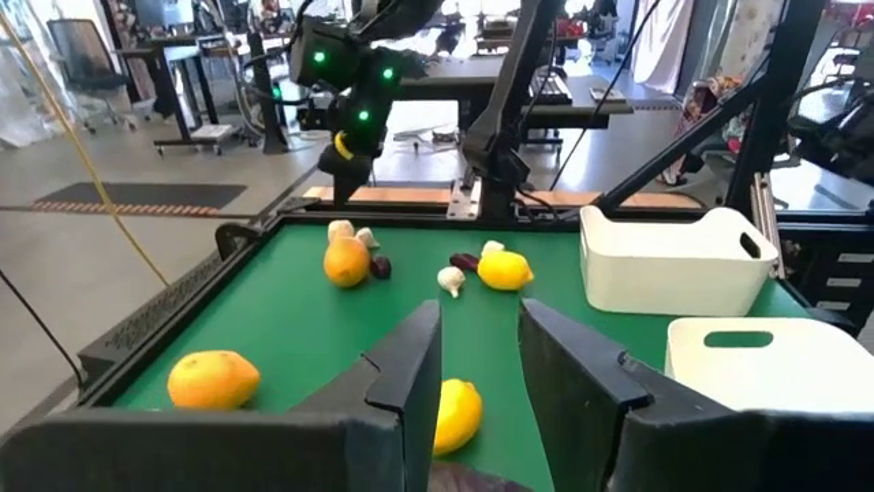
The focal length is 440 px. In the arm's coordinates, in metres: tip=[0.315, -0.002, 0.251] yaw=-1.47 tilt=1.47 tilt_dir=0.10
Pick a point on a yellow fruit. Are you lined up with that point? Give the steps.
Yellow fruit: at (456, 414)
Going straight down, the gripper lands: below the picture
Error right in the picture ~ -0.004 m
Error up in the picture ~ 0.171 m
Picture right, in the arm's axes = (cos(yaw), sin(yaw)) = (cos(-1.47), sin(-1.47)) = (0.101, -0.995)
Picture up, in the arm's axes = (-sin(yaw), cos(yaw)) = (0.995, 0.101)
Move = error right * picture right + error up * picture up = -0.004 * (0.101, -0.995) + 0.171 * (0.995, 0.101) = (0.170, 0.021) m
Target = tip + move = (0.315, -0.002) + (0.170, 0.021) = (0.485, 0.019) m
Distance to move = sqrt(0.170**2 + 0.021**2) = 0.171 m
Lined up (within 0.02 m)? 0.171 >= 0.02, so no
